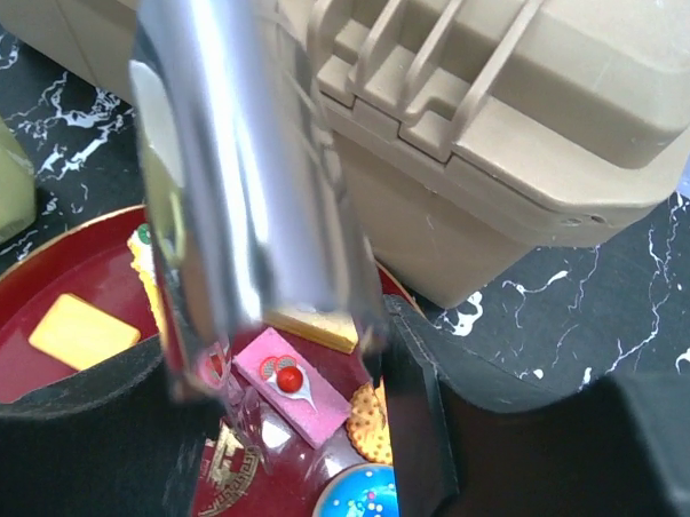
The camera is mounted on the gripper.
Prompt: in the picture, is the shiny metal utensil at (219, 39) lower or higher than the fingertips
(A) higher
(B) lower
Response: A

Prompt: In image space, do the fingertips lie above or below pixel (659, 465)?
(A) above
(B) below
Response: A

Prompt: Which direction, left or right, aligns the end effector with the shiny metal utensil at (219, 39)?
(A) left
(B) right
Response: A

